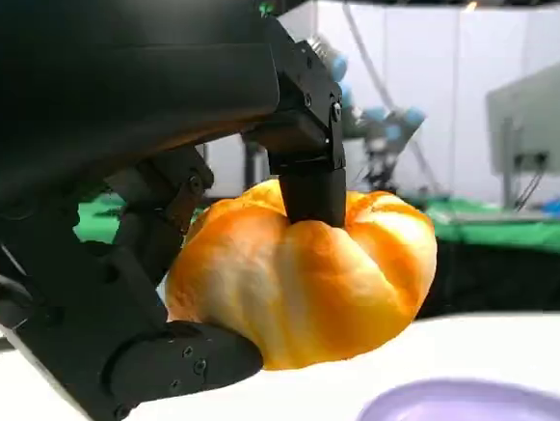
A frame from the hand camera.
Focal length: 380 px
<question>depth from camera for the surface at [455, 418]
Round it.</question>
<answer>29 cm</answer>
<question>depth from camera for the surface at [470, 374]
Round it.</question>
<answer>38 cm</answer>
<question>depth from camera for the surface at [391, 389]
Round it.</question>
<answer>29 cm</answer>
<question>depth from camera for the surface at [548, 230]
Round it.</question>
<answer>81 cm</answer>
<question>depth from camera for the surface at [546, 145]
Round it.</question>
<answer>129 cm</answer>
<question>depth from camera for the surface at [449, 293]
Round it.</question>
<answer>83 cm</answer>
